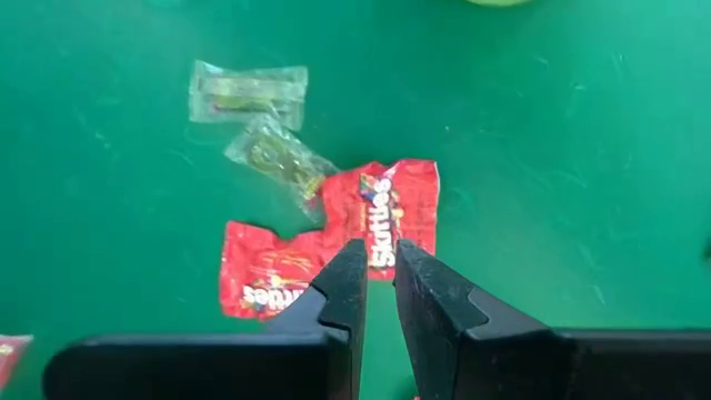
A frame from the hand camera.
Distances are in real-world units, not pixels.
Prompt: Quick check: how far is the spot at pixel 540,96 from the spot at pixel 441,192?
Response: 85 millimetres

Prompt: Between the spot at pixel 262,126 and the spot at pixel 49,193, what's the distance?
Response: 168 millimetres

Prompt: How far off is the spot at pixel 582,208 from whoever took this picture?
Response: 230 millimetres

Prompt: Determine the distance from the spot at pixel 682,162 to the spot at pixel 582,208.
Response: 64 millimetres

Prompt: Looking at this photo, what's the depth of the spot at pixel 262,126?
Response: 238 millimetres

Prompt: how far away is the spot at pixel 540,96 from the camera in this shot
Response: 224 millimetres

